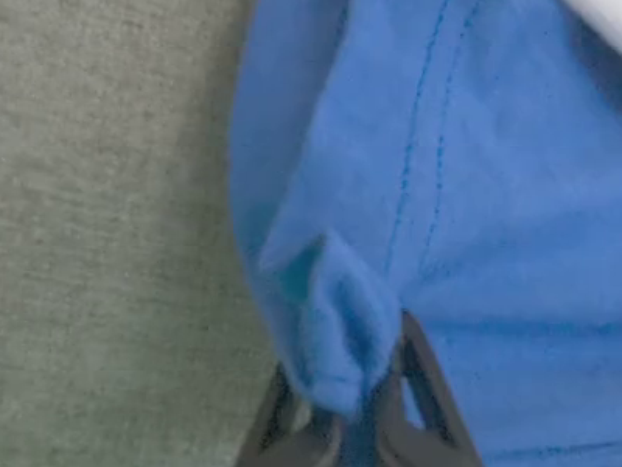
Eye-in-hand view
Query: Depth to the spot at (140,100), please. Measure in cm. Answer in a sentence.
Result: The range from the camera to the spot at (140,100) is 13.2 cm.
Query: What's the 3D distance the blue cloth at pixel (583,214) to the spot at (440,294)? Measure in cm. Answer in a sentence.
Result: A string stretched from the blue cloth at pixel (583,214) to the spot at (440,294) would measure 4.2 cm.
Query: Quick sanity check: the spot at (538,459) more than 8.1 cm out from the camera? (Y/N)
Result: Y.
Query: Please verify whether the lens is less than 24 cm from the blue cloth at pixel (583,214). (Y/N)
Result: Y.
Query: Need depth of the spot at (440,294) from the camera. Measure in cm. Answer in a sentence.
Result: In camera coordinates, the spot at (440,294) has a depth of 14.5 cm.
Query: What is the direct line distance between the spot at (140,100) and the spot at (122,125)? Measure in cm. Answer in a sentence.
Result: The distance separating the spot at (140,100) and the spot at (122,125) is roughly 0.5 cm.
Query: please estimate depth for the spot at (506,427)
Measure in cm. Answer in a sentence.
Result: Along the camera's viewing axis, the spot at (506,427) is 14.9 cm out.
